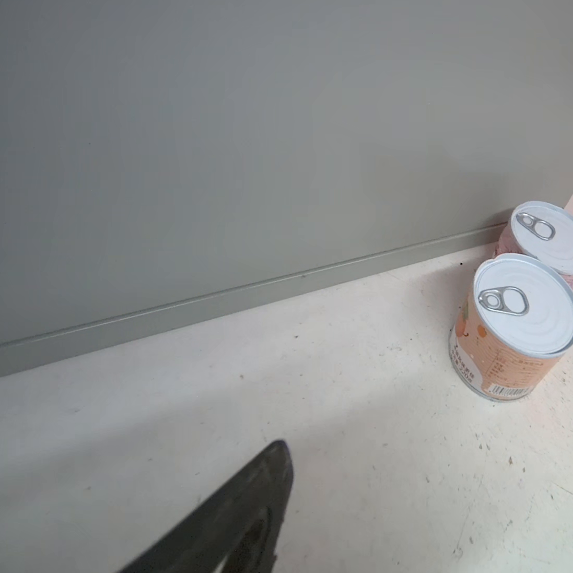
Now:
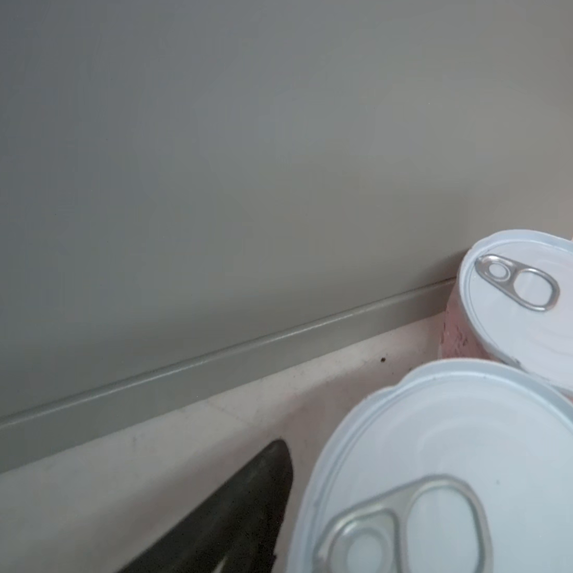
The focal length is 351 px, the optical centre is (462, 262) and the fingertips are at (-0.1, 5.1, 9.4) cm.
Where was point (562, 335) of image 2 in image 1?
[555, 250]
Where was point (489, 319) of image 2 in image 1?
[524, 241]
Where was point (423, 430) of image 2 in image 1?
[504, 274]
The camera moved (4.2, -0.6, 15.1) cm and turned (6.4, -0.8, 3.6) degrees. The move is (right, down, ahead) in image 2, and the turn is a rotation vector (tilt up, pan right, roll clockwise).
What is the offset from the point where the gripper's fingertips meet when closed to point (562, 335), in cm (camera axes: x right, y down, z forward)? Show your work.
In image 1: (555, 250)
Lens distortion: small, but non-square pixels can throw off triangulation
Depth by eye ≈ 11.8 cm
Right of the camera ≈ 3.4 cm
Down from the camera ≈ 2.3 cm
From the fingertips = (right, down, depth) - fingertips = (3.4, 2.3, 11.8) - (-0.1, 5.1, 9.4) = (3.5, -2.8, 2.4) cm
If I closed now, would that point be between the fingertips? no
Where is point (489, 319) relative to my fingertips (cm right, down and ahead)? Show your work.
In image 1: (524, 241)
Lens distortion: small, but non-square pixels can throw off triangulation
Depth by eye ≈ 11.6 cm
Right of the camera = (x - centre x) × depth / focal length = (489 - 462) × 11.6 / 351 = 0.9 cm
Down from the camera = (y - centre y) × depth / focal length = (319 - 262) × 11.6 / 351 = 1.9 cm
From the fingertips = (right, down, depth) - fingertips = (0.9, 1.9, 11.6) - (-0.1, 5.1, 9.4) = (1.0, -3.2, 2.2) cm
If I closed now, would that point be between the fingertips? no
